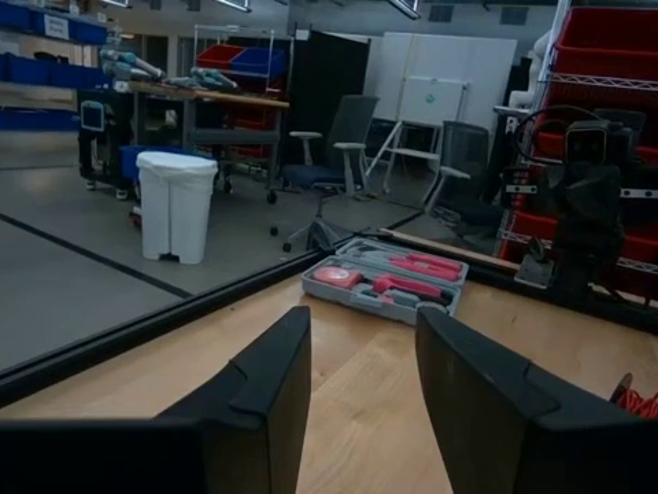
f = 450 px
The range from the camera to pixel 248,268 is 2.80 m.
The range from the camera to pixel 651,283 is 1.79 m.
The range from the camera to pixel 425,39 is 5.12 m.
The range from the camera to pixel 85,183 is 4.20 m.
